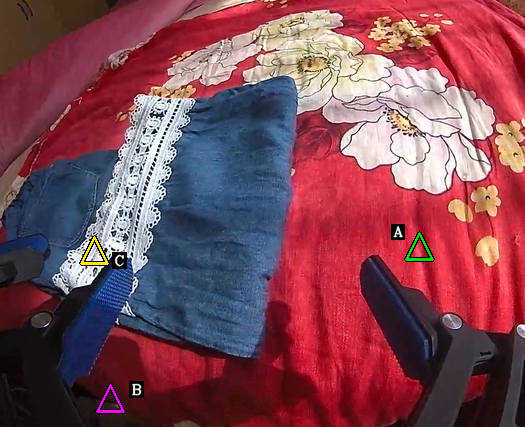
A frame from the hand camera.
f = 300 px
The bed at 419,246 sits 15.6 centimetres from the camera.
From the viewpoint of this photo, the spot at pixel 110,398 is 18.8 centimetres away.
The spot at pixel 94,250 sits 20.9 centimetres from the camera.
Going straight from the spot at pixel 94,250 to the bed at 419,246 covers 23.0 centimetres.
